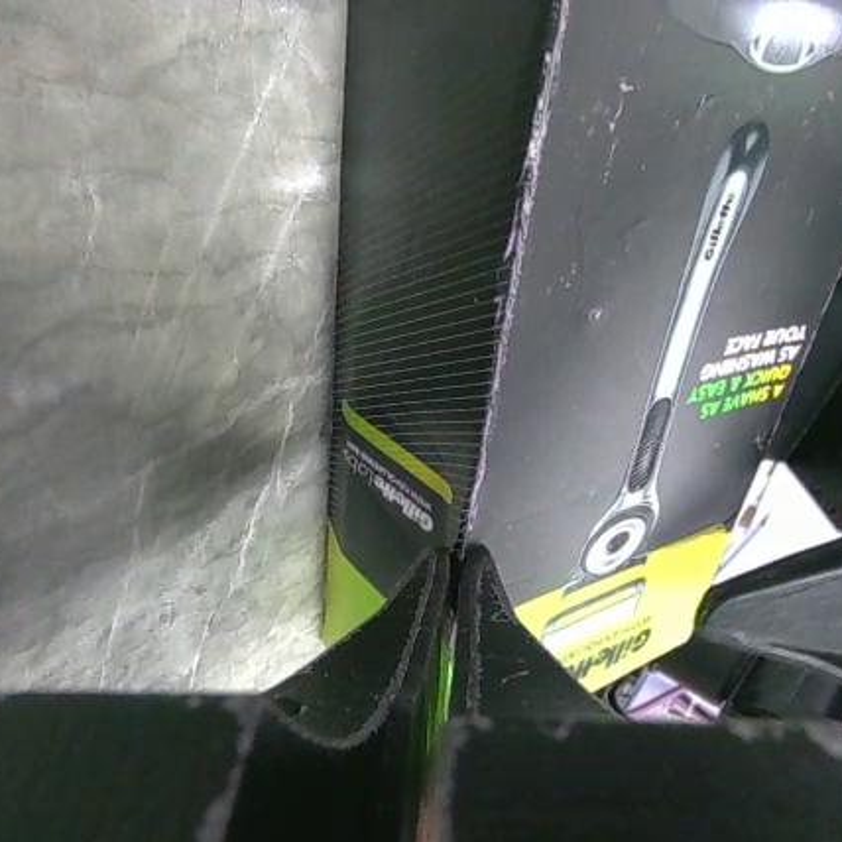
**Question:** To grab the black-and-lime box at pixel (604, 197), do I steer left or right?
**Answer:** Right.

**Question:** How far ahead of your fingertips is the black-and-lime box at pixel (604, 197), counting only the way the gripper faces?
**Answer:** 27 mm.

